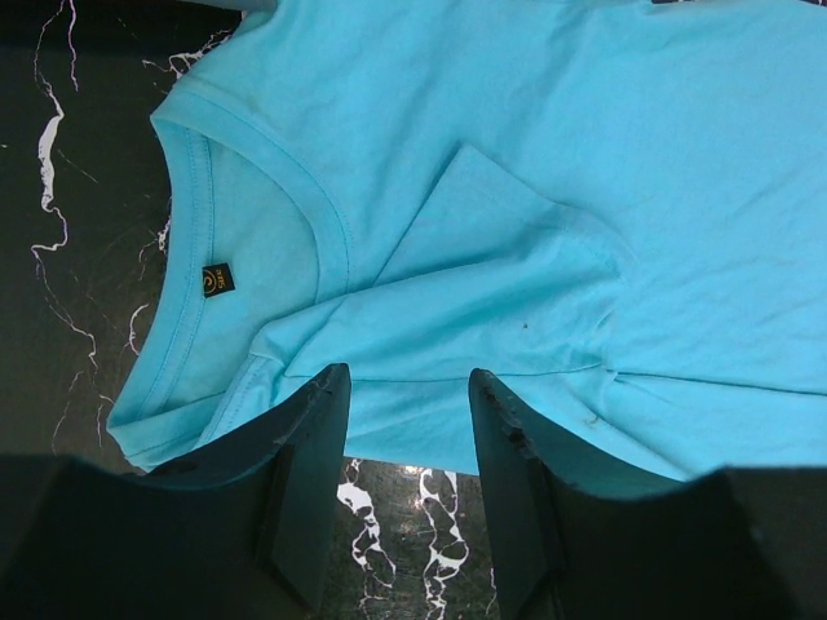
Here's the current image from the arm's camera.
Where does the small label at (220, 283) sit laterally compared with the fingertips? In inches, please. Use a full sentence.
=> To be in line with the small label at (220, 283), the fingertips should slide 4.1 inches left.
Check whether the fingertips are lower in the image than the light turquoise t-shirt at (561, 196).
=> Yes.
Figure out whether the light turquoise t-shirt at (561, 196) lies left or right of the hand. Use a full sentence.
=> The lateral correction needed for the light turquoise t-shirt at (561, 196) is to the right.
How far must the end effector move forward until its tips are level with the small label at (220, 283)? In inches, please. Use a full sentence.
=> The fingertips would draw level with the small label at (220, 283) after a forward move of 4.1 inches.
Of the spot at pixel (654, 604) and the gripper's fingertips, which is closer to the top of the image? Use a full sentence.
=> The gripper's fingertips are nearer the top of the image than the spot at pixel (654, 604).
